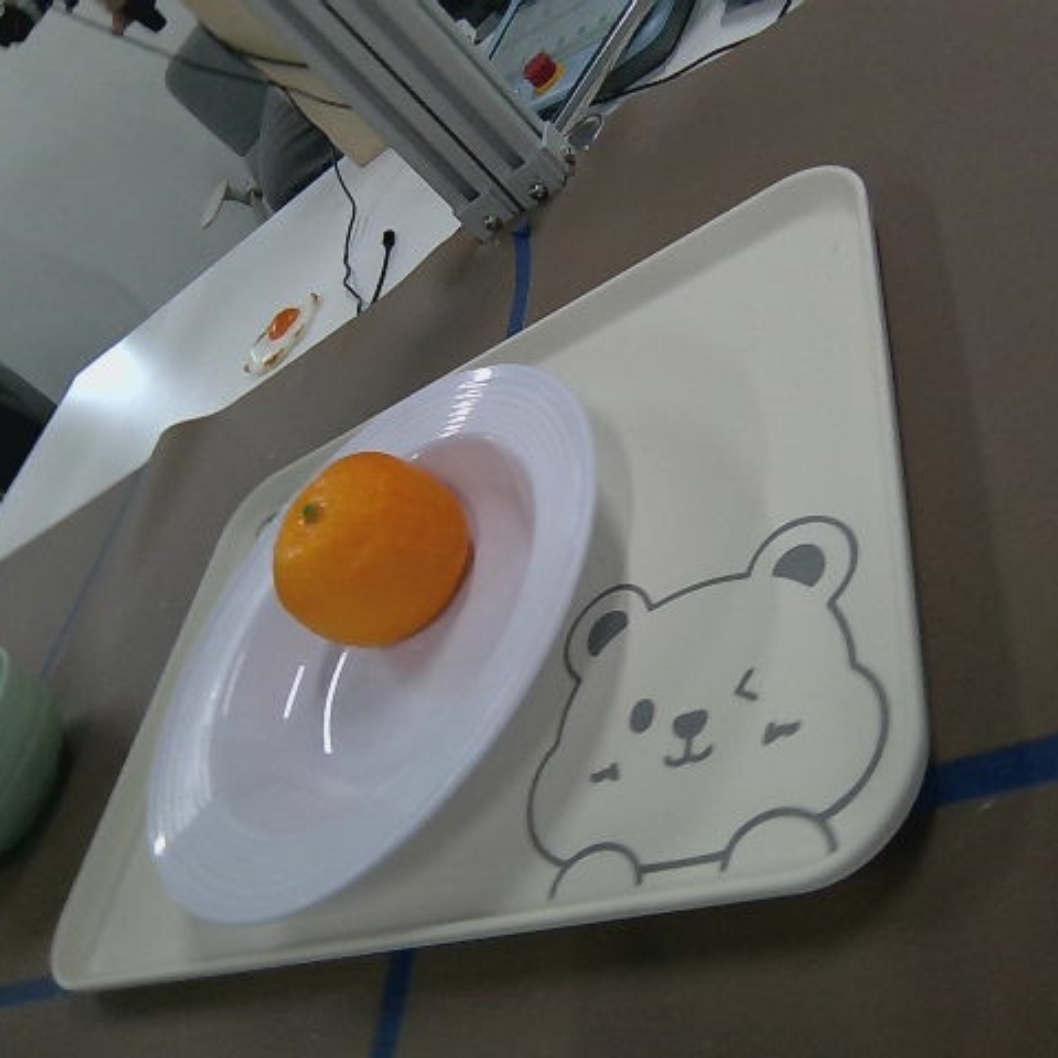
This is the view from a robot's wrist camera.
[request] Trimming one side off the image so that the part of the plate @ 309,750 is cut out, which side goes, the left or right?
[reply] left
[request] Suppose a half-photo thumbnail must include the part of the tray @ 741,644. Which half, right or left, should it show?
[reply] right
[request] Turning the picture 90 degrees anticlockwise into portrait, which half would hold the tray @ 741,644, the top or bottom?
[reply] top
